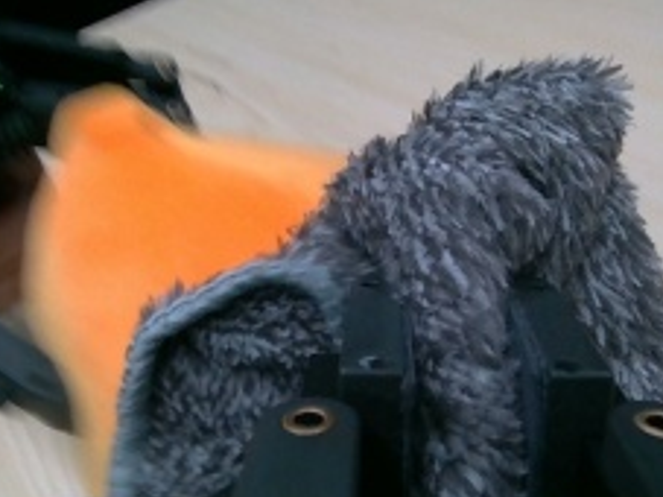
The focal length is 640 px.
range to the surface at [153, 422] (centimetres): 9.5
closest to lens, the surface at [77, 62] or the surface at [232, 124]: surface at [77, 62]
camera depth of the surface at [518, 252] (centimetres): 9.1
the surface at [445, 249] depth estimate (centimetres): 8.7
